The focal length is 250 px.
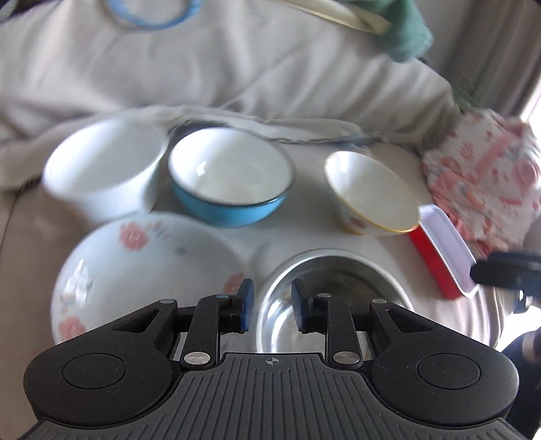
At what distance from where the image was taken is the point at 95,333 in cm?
6.0

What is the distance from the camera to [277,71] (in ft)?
1.409

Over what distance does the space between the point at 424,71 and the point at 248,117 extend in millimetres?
538

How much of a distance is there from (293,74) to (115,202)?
41.7cm

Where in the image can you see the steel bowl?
(360, 286)

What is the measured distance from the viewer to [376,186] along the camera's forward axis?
0.366 meters

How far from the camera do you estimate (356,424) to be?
37mm

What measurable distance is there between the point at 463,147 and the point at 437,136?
0.415 ft

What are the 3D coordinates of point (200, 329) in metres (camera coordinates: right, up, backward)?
(-0.023, -0.034, -0.073)

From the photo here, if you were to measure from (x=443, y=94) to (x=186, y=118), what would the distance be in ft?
2.536

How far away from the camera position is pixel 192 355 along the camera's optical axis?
0.061 metres

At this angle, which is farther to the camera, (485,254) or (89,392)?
(485,254)

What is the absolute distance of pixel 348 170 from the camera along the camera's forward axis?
1.190 ft

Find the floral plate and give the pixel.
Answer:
[142, 270]

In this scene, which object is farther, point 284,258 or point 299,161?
point 299,161

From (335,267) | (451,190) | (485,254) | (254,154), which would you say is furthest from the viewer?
(451,190)

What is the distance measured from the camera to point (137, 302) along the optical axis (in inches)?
8.01

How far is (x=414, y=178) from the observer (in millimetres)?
535

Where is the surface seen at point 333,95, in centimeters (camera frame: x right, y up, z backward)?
(14.2, 29.1, -51.2)
